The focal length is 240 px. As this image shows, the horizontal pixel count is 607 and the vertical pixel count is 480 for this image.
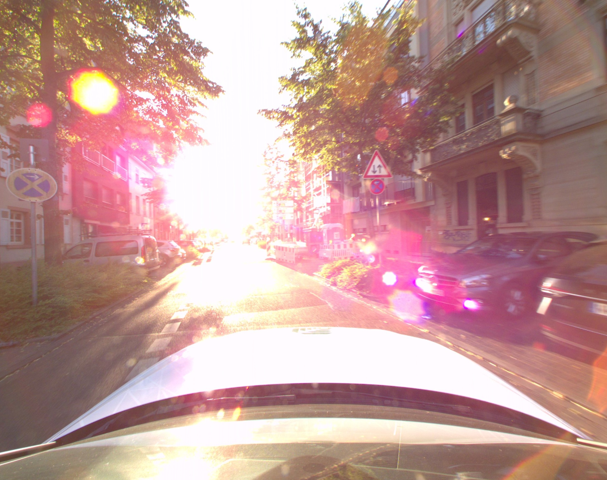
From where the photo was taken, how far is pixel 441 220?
12.3 meters

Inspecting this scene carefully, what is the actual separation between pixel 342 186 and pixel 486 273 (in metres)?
19.2

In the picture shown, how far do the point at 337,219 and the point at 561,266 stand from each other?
875 inches

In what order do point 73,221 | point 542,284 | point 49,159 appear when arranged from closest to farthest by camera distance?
point 542,284 < point 49,159 < point 73,221

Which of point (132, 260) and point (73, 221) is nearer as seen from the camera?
point (132, 260)

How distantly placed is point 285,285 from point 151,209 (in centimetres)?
3088

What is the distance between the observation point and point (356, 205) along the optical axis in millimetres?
19708

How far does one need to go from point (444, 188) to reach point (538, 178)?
377cm

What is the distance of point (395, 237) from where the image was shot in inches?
626

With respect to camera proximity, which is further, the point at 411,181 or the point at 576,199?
the point at 411,181

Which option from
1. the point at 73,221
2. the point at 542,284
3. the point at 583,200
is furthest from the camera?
the point at 73,221

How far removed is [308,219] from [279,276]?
25.1 meters

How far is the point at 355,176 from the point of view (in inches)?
363

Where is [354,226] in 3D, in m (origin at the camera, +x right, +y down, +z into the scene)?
(4.58, -1.23, 21.63)

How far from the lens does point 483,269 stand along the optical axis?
4.19 metres

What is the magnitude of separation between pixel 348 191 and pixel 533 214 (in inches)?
559

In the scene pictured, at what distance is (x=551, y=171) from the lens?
7.92 m

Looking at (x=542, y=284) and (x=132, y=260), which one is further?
(x=132, y=260)

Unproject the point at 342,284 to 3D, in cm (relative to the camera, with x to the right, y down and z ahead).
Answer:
(117, 130, 720)

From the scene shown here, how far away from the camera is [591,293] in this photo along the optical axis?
2.27 metres

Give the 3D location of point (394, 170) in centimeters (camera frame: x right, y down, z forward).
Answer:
(278, -207, 731)

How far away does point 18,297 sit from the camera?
14.4 feet

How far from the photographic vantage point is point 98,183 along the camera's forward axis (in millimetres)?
18763
